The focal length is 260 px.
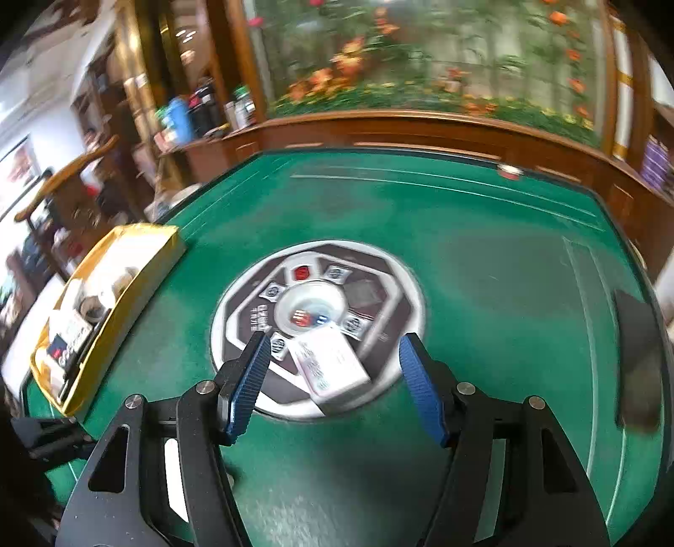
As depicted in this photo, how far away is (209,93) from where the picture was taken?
1.400 metres

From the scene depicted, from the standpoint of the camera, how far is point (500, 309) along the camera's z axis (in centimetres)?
20.0

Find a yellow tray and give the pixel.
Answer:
(127,286)

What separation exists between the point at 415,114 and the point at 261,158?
75.0cm

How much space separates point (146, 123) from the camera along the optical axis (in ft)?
5.401

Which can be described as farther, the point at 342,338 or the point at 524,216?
the point at 524,216

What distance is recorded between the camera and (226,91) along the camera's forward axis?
131.4cm

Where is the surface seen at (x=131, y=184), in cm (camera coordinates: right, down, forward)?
(-279.2, -125.6, 261.2)

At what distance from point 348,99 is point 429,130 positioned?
0.466 metres

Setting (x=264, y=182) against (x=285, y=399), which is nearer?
(x=285, y=399)

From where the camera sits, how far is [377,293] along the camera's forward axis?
234 mm

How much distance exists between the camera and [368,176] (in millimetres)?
422

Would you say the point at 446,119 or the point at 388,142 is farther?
the point at 388,142

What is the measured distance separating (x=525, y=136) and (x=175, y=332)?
49.20 inches

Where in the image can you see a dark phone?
(636, 358)

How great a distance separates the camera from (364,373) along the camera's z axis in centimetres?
14.6

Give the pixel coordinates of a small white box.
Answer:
(331, 368)

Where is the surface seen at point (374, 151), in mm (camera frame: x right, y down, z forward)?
(87, -265, 508)

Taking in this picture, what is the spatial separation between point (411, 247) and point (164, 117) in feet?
7.452

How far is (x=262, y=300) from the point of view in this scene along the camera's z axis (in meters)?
0.245
